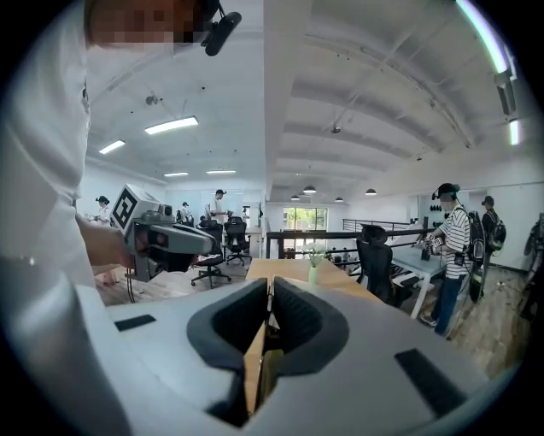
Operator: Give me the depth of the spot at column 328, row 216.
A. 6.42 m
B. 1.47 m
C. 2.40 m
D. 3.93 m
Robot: A
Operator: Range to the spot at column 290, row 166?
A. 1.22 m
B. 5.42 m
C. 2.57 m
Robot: B
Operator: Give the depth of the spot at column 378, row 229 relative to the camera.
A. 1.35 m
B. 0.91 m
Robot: B
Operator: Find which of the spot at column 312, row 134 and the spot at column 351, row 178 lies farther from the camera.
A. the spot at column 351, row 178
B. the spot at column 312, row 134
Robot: A
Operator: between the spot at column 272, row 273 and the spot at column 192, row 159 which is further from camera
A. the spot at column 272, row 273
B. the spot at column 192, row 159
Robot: B
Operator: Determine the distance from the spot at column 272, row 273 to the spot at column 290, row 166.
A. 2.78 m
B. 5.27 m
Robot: B
